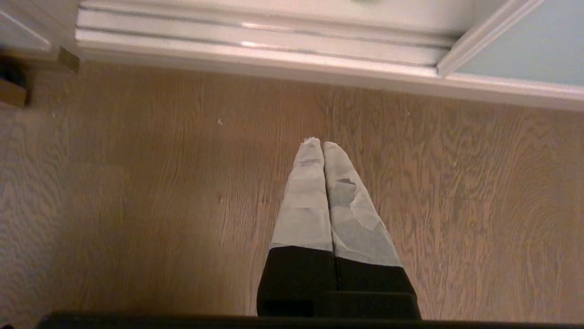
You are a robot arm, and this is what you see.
camera range to point [139, 171] - 595 mm
range point [139, 171] to point [24, 225] - 244 mm
point [25, 228] camera depth - 577 mm
point [68, 212] z distance from camera - 582 mm
camera range to point [449, 205] - 606 mm
depth at point [110, 303] - 566 mm
